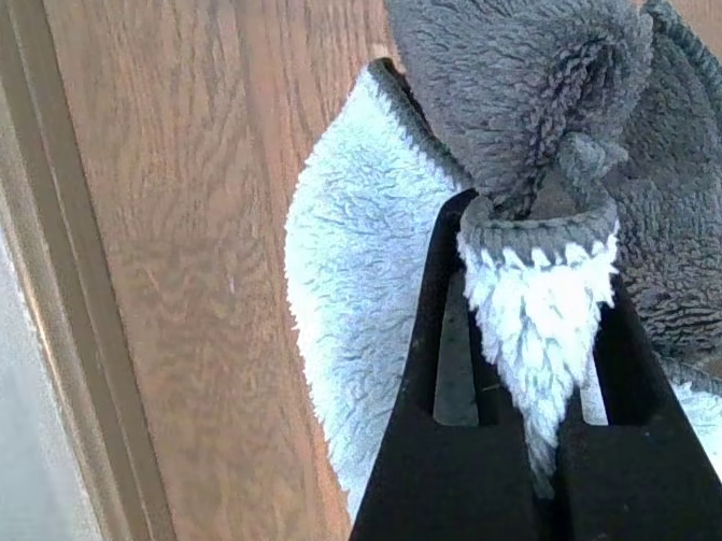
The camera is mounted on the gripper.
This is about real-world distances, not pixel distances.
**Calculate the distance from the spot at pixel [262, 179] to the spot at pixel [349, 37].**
114 mm.

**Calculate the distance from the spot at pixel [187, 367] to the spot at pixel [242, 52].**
252 mm.

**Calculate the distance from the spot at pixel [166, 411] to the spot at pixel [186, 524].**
131 mm.

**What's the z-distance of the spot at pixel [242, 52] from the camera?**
447 mm.

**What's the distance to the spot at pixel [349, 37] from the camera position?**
436 mm.

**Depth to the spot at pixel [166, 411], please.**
594 mm.

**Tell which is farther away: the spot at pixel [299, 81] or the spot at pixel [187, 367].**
The spot at pixel [187, 367].

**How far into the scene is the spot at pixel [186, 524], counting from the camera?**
660 mm.

